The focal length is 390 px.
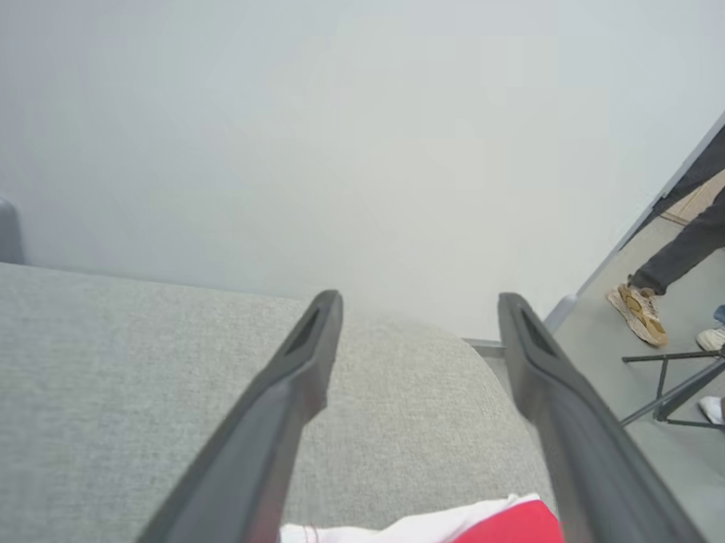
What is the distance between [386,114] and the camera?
498mm

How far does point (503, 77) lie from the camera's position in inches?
19.51

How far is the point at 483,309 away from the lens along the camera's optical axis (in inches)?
30.17

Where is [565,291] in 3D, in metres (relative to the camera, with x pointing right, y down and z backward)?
(0.424, 0.043, -0.784)

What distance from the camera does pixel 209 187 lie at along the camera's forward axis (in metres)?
0.518

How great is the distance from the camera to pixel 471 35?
18.05 inches

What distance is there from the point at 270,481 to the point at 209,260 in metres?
0.558

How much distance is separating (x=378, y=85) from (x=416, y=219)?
0.678ft

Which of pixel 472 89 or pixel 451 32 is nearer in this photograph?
pixel 451 32

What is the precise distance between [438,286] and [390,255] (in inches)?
4.83

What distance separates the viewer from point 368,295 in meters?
0.683

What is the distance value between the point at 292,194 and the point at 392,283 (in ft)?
0.760

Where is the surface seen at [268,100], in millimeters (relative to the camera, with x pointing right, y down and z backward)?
(-107, -197, -464)

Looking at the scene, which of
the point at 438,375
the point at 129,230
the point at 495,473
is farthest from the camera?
the point at 129,230

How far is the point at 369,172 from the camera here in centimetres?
54.2

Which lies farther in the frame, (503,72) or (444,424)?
(503,72)

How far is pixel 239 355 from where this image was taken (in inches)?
10.27
